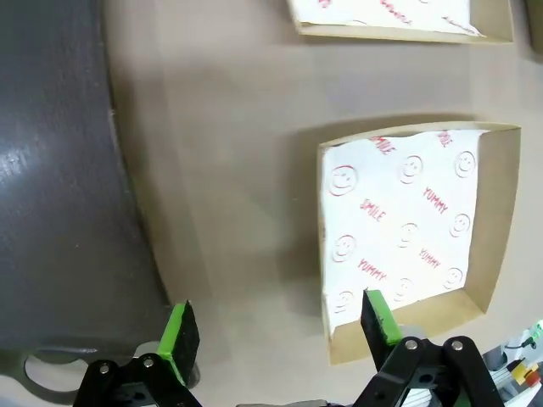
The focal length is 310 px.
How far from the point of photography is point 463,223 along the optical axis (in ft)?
0.616

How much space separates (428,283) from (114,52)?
251mm

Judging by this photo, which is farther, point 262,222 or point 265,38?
point 262,222

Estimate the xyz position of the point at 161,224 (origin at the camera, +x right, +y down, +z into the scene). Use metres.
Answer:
(-0.062, 0.009, 0.166)

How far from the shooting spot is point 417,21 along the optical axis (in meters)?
0.136

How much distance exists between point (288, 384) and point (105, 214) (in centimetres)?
19.2

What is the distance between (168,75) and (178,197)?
0.212ft

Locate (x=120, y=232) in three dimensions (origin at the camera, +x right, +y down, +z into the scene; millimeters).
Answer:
(-86, 14, 161)

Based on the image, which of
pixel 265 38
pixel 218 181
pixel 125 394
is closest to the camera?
pixel 125 394

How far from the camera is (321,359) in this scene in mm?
218

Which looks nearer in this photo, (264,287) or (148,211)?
(148,211)

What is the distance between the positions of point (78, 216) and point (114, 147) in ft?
0.160

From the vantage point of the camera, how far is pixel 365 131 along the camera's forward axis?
0.159m

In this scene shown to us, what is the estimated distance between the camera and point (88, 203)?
0.501ft

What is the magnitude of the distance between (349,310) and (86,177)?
0.187 metres

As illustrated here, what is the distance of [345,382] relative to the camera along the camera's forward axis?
234 mm

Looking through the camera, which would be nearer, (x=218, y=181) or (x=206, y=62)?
(x=206, y=62)

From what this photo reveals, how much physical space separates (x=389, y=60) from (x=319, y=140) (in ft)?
0.198

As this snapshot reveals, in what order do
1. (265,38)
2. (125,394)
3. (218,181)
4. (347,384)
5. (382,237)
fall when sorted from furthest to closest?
1. (347,384)
2. (382,237)
3. (218,181)
4. (265,38)
5. (125,394)

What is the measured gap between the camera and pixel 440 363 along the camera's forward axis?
8.2 cm

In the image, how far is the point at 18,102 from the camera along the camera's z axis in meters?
0.126

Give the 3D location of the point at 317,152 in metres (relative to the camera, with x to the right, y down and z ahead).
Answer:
(0.024, -0.029, 0.155)

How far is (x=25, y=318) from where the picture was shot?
17.9 cm
